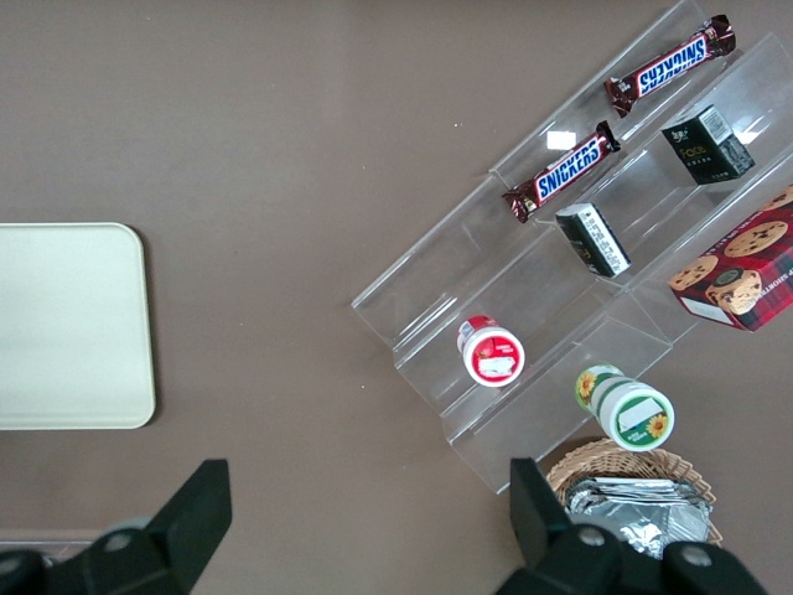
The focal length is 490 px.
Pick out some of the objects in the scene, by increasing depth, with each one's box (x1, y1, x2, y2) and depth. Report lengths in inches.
- white green-lidded container: [575, 364, 675, 451]; 14.9 in
- white red-labeled container: [457, 316, 525, 387]; 16.1 in
- small black box: [556, 203, 631, 278]; 16.9 in
- chocolate bar: [502, 121, 620, 223]; 20.2 in
- clear acrylic organizer: [353, 1, 793, 492]; 23.7 in
- wicker basket: [548, 439, 722, 545]; 24.4 in

